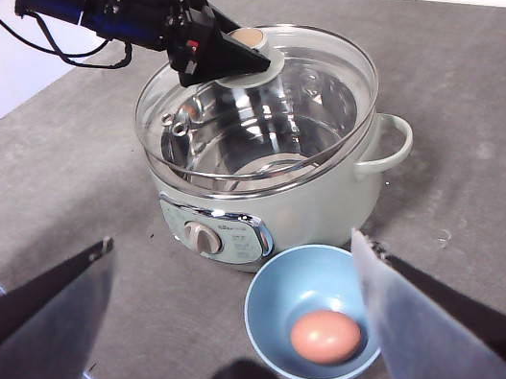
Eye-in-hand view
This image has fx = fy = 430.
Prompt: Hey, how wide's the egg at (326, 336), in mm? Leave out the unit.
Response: 59

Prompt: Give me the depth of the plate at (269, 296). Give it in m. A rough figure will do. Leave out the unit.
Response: 0.40

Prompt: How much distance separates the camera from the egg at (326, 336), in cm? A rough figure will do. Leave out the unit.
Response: 36

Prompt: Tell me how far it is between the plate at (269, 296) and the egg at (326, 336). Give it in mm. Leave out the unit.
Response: 64

